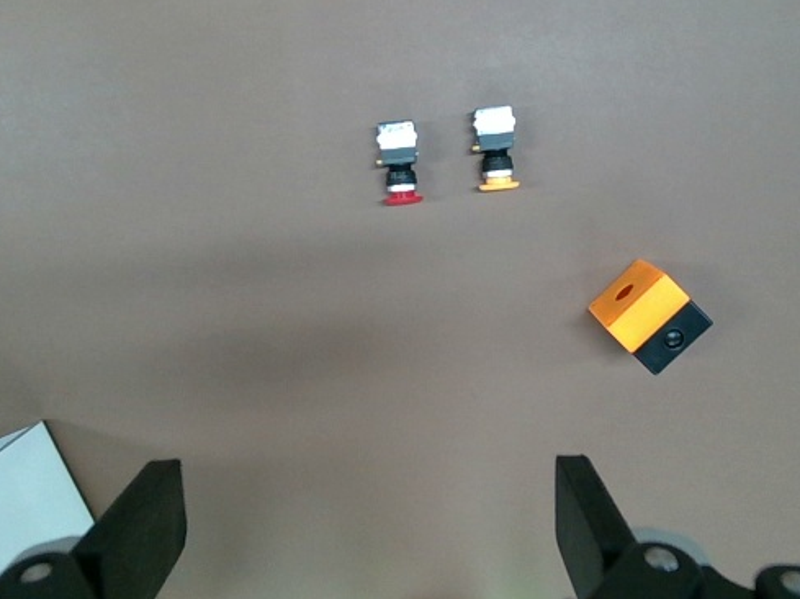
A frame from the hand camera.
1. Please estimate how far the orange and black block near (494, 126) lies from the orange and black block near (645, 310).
Approx. 21.3 cm.
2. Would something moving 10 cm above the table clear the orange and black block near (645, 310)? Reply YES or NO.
YES.
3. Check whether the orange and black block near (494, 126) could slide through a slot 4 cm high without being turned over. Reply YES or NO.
YES.
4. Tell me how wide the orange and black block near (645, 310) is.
Approx. 8.9 cm.
